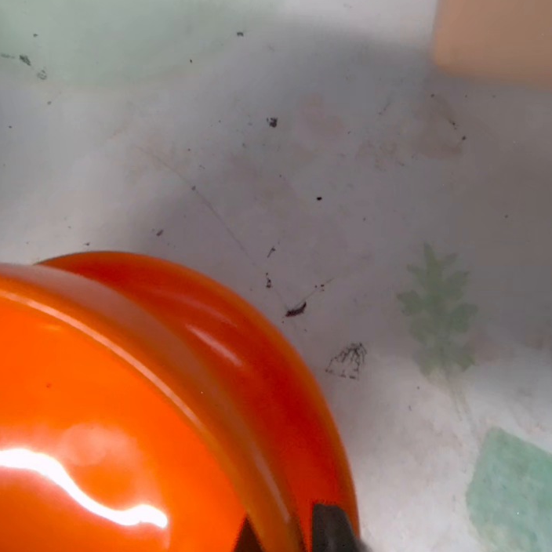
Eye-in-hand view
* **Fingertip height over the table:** 2.7 inches.
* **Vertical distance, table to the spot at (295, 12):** 0.0 inches.
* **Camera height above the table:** 6.5 inches.
